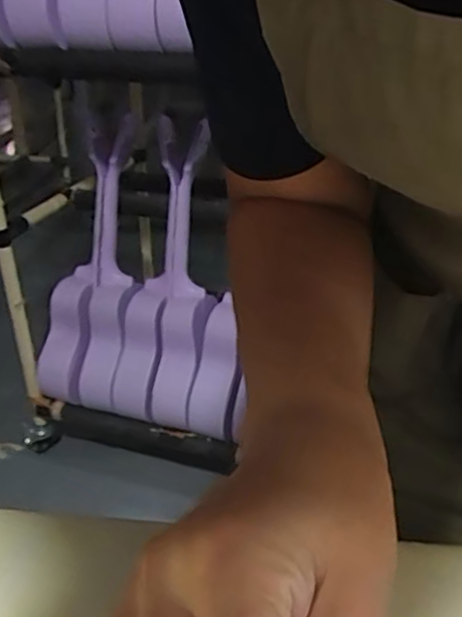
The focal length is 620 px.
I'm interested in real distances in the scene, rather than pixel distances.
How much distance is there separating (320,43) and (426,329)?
0.682 ft

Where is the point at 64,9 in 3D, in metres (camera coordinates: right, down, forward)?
(-0.219, -0.392, 0.828)

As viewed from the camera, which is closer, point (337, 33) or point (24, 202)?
point (337, 33)

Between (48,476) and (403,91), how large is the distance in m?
1.290

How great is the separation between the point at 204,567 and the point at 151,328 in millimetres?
1050

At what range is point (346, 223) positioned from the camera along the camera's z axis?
32.7 centimetres

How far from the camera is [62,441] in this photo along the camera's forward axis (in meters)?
1.386

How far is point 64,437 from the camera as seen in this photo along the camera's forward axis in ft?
4.556

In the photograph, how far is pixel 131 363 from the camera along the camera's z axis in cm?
119.2

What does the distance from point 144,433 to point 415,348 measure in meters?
0.939

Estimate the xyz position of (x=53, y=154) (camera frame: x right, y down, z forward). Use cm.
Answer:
(-68.4, -59.2, 240.5)

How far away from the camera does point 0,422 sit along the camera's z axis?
183.5cm

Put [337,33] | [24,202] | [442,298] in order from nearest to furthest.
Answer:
[337,33] → [442,298] → [24,202]

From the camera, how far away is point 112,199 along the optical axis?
1194 millimetres

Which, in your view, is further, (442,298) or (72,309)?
(72,309)

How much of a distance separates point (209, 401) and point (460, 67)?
998 mm

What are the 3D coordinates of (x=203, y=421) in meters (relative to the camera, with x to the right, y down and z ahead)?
(-0.051, 0.213, 1.150)

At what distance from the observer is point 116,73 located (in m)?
0.984

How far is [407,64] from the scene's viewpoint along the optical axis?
190 millimetres

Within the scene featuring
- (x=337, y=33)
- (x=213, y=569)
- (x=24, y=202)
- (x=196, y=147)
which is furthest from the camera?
(x=24, y=202)

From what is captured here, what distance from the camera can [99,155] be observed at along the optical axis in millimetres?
1164

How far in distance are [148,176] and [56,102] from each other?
1100 mm

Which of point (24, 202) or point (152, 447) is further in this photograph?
point (24, 202)
